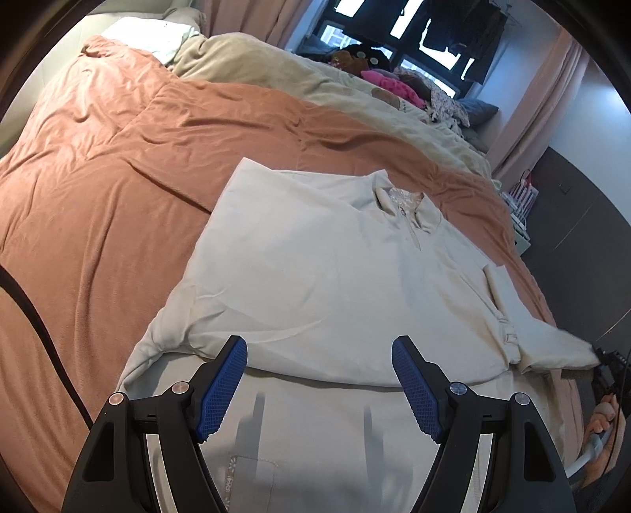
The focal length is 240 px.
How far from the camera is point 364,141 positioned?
545 millimetres

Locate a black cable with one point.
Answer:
(36, 316)

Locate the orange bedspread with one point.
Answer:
[99,178]

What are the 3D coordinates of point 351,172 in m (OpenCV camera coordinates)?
(0.072, -0.210, 0.471)

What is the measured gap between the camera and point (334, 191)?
0.367m

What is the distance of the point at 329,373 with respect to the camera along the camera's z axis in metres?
0.174

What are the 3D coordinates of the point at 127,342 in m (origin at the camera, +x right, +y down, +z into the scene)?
(-0.146, 0.053, 0.138)

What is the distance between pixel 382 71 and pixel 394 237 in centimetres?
158.0

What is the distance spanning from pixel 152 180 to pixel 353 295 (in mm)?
303

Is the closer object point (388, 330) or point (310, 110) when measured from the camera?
point (388, 330)

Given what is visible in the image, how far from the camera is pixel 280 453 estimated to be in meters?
0.126

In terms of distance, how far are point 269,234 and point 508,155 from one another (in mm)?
1719

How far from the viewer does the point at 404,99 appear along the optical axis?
1.161 metres

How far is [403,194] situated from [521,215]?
4.723ft

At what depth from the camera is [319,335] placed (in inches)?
7.72

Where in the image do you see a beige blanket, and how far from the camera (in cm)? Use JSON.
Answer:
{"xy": [308, 67], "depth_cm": 66.2}

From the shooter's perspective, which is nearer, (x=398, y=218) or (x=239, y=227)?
(x=239, y=227)

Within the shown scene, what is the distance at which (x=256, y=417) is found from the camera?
13.9cm

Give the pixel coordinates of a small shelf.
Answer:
(521, 205)

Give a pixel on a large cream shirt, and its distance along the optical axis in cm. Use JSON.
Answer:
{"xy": [316, 276], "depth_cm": 24.2}

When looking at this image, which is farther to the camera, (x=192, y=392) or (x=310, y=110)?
(x=310, y=110)

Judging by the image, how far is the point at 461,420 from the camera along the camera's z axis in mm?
54
